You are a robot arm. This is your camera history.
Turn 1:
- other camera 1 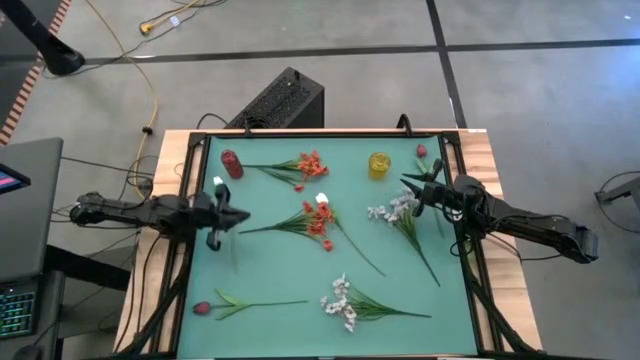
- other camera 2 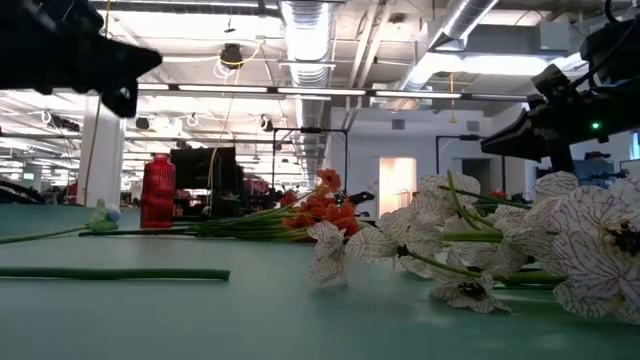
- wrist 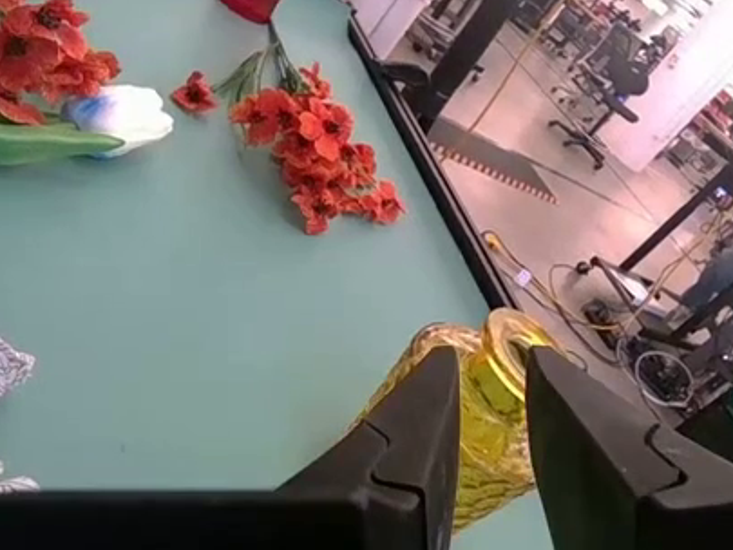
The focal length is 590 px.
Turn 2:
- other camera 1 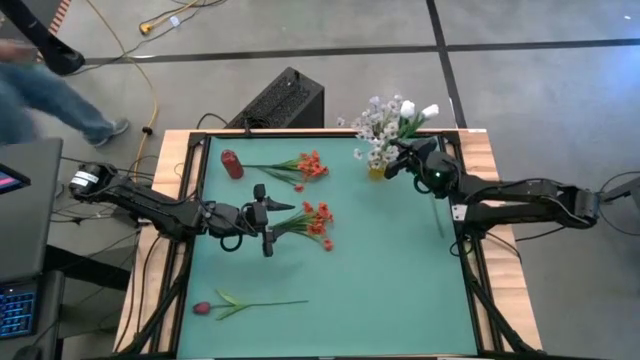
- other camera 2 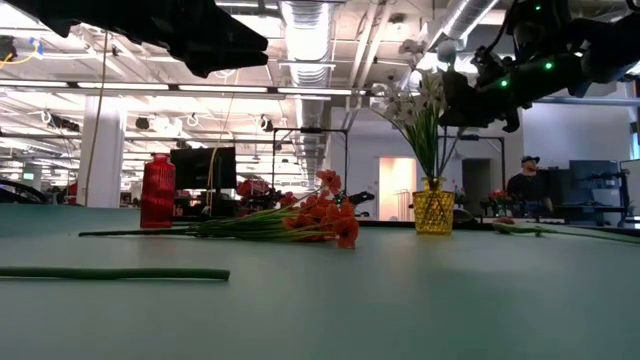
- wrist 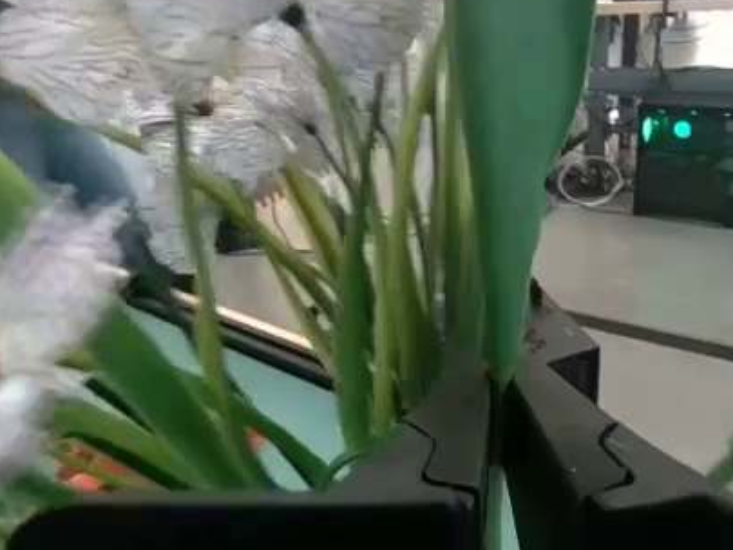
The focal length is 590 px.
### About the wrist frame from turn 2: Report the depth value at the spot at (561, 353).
I'd say 33.4 in.

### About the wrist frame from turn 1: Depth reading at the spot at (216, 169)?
I'd estimate 14.2 in.

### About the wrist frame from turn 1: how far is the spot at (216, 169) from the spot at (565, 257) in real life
~122.0 in

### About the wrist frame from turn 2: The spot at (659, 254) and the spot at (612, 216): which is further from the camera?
Probably the spot at (612, 216).

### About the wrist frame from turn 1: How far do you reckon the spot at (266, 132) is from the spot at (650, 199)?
Looks like 175.3 in.

